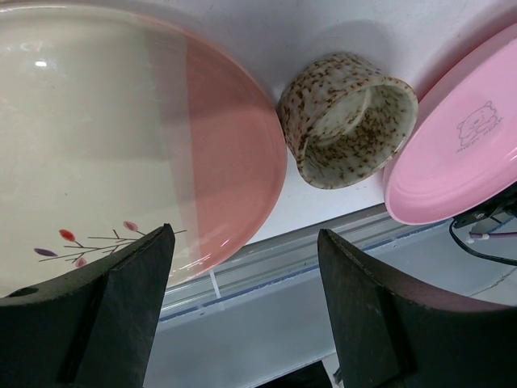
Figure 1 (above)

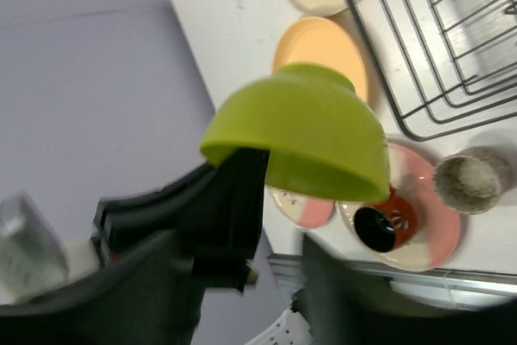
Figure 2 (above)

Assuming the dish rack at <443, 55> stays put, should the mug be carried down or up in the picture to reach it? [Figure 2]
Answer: Up.
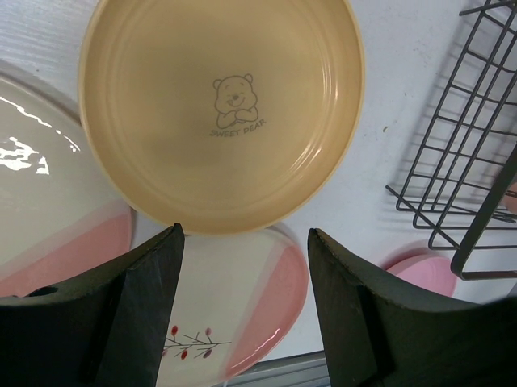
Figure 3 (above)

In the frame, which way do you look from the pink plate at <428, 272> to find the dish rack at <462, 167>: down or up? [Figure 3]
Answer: Up.
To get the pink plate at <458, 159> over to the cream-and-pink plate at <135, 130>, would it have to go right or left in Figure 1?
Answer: Left.
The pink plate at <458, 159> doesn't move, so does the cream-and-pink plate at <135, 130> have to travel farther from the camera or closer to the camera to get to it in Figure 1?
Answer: Farther.
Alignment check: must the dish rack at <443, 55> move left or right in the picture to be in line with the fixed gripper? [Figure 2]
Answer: Left.
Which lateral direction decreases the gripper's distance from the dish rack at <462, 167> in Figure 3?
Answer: Right.
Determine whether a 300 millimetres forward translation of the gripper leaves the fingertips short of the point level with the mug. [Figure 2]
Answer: Nope.
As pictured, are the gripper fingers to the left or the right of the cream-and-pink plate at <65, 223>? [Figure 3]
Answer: Right.
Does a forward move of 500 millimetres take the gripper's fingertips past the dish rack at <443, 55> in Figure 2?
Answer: Yep.
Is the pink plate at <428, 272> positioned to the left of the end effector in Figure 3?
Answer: Nope.
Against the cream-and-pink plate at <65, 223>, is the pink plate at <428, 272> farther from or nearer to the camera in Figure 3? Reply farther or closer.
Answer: Farther.
